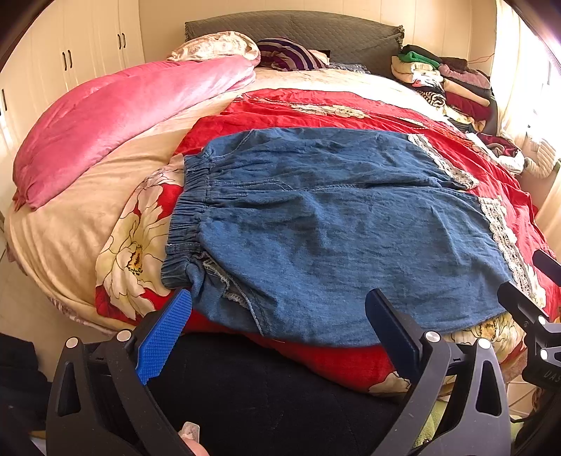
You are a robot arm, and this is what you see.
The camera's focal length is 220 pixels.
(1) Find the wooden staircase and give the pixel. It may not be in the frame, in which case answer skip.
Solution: skip
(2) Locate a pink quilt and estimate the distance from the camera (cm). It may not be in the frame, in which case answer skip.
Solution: [122, 112], 39.4 centimetres
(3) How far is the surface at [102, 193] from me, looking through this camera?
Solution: Around 28.3 centimetres.
